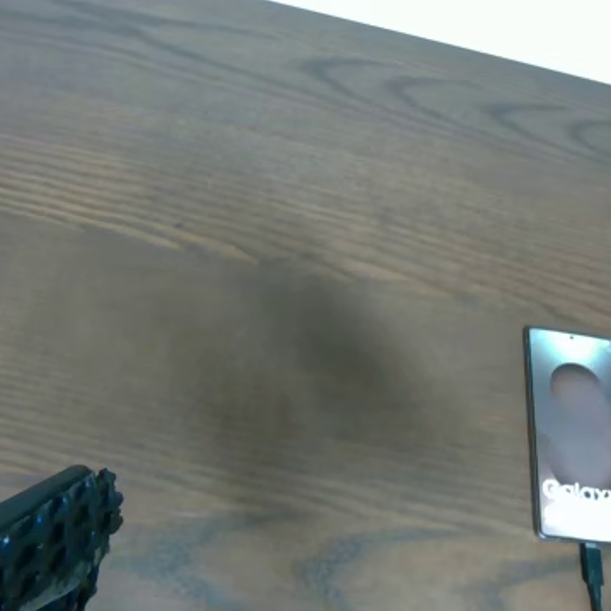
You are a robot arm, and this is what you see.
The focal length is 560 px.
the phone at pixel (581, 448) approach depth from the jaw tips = 0.246 m
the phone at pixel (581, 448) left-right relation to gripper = right
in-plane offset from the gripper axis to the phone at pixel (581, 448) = 0.151 m to the right and 0.200 m down
